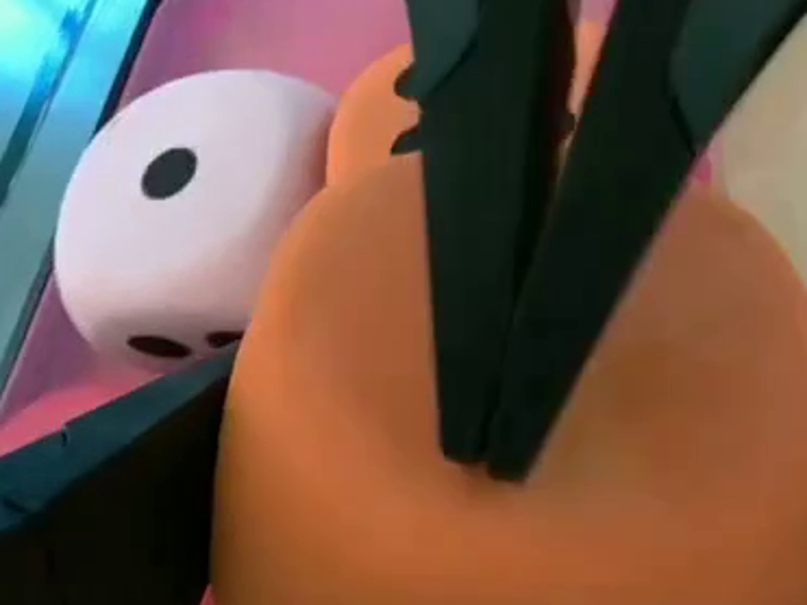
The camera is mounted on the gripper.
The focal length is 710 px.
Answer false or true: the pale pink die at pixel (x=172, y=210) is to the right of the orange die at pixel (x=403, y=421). False
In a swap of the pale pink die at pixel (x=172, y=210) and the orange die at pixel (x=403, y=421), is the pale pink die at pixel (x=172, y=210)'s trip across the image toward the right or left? Right
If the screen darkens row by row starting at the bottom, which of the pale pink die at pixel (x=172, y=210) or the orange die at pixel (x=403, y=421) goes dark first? The orange die
